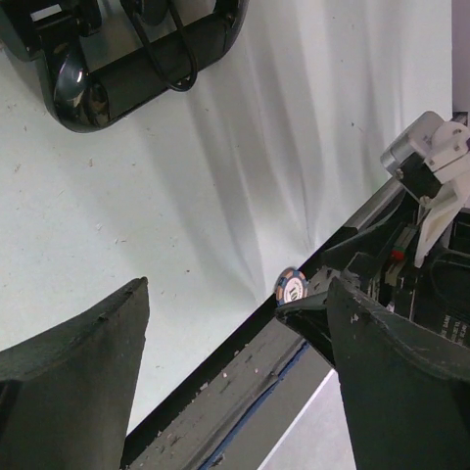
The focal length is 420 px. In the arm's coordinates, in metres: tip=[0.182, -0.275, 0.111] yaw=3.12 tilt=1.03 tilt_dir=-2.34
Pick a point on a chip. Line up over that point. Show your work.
Chip: pixel (292, 283)
Where the gripper would land: (86, 246)
Error right in the picture ~ 0.183 m
Error up in the picture ~ -0.064 m
Picture right, in the arm's axes = (cos(yaw), sin(yaw)) = (cos(3.12), sin(3.12)) = (-1.000, 0.022)
Picture up, in the arm's axes = (-sin(yaw), cos(yaw)) = (-0.022, -1.000)
Move = error right * picture right + error up * picture up = 0.183 * (-1.000, 0.022) + (-0.064) * (-0.022, -1.000) = (-0.182, 0.068) m
New position = tip + move = (0.182, -0.275) + (-0.182, 0.068) = (0.000, -0.207) m
Length of the move = sqrt((-0.182)**2 + 0.068**2) = 0.194 m
Lined up to begin with (within 0.02 m)? 0.194 >= 0.02, so no
